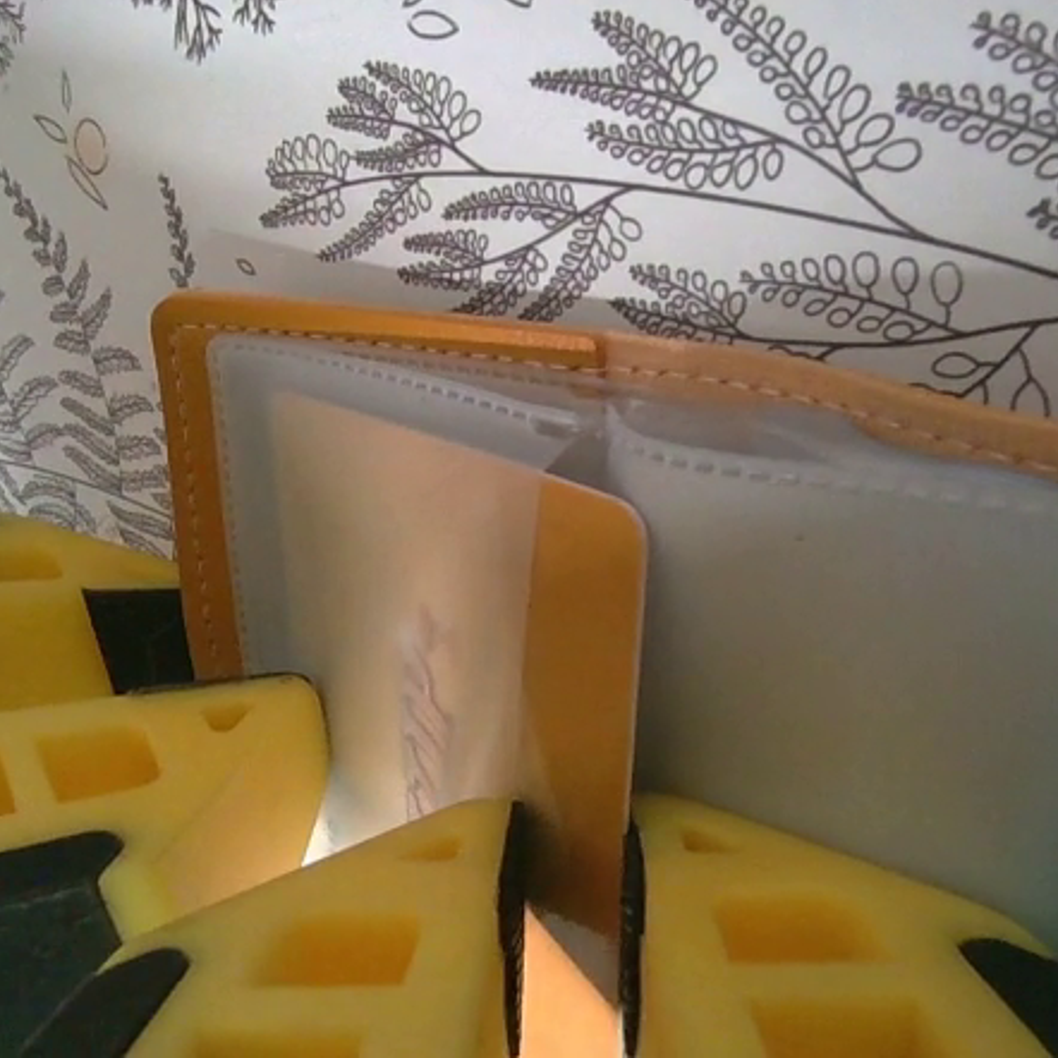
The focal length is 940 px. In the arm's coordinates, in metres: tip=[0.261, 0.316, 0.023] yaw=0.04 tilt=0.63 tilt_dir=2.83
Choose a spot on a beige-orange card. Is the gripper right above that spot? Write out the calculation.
Beige-orange card: pixel (587, 604)
Going straight down, the gripper lands at: (569, 839)
Offset right in the picture ≈ 0.007 m
Offset up in the picture ≈ 0.028 m
Picture right, in the arm's axes = (cos(yaw), sin(yaw)) = (cos(0.04), sin(0.04)) = (0.999, 0.040)
Picture up, in the arm's axes = (-sin(yaw), cos(yaw)) = (-0.040, 0.999)
Move = offset right × picture right + offset up × picture up = 0.007 × (0.999, 0.040) + 0.028 × (-0.040, 0.999) = (0.006, 0.028) m
New position = tip + move = (0.261, 0.316) + (0.006, 0.028) = (0.267, 0.344) m
Length of the move = √(0.006² + 0.028²) = 0.029 m
Lined up (within 0.02 m)? 0.029 ≥ 0.02, so no
